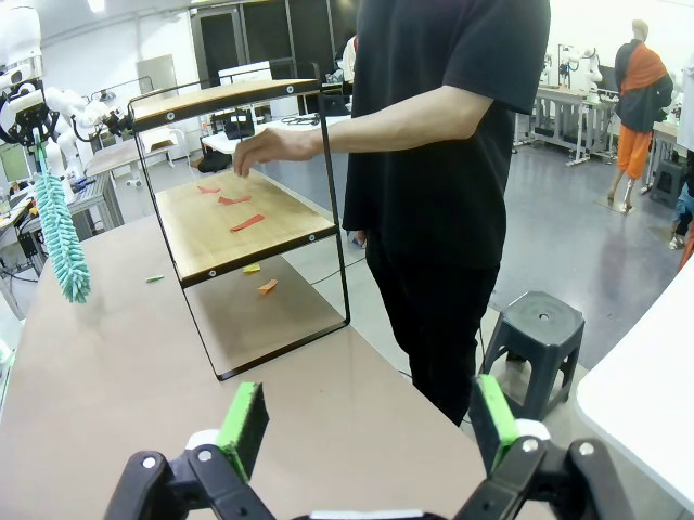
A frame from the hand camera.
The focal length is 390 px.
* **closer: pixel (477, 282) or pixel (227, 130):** pixel (477, 282)
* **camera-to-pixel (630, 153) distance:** 7.3 ft
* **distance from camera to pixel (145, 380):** 1.6 ft
